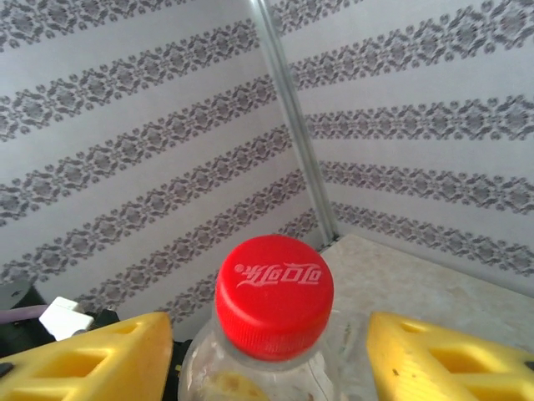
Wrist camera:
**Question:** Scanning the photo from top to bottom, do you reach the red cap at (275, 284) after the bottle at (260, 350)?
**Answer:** no

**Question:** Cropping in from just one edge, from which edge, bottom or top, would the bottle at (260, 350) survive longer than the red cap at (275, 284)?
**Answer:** top

